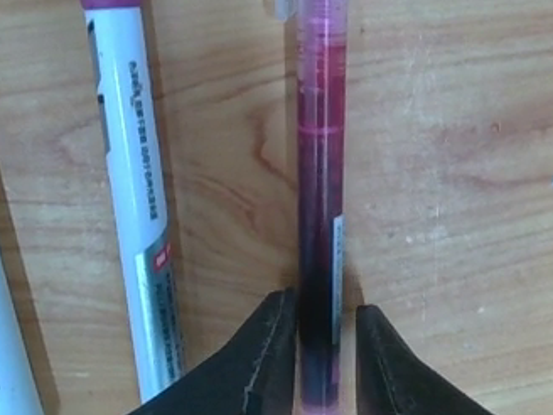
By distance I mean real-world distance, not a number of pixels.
Query: Please estimate how far the spot at pixel <332, 302> lies from the spot at pixel <90, 189>.
Result: It's about 0.057 meters.
Query: The spot at pixel <90, 189> — depth?
Result: Its depth is about 0.140 meters.
Query: distance from camera to the spot at pixel <277, 262>?
Result: About 0.148 meters from the camera.
